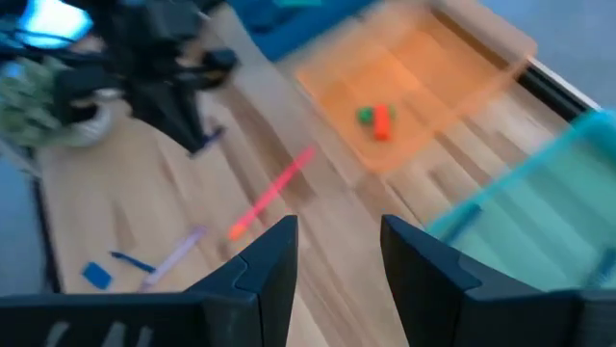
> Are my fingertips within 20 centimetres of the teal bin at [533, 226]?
nope
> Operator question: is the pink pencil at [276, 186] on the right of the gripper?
nope
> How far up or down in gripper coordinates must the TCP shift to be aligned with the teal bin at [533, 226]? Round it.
down: 13 centimetres
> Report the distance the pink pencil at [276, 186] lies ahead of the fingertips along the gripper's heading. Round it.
~32 centimetres
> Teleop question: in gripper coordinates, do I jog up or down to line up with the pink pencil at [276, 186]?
down
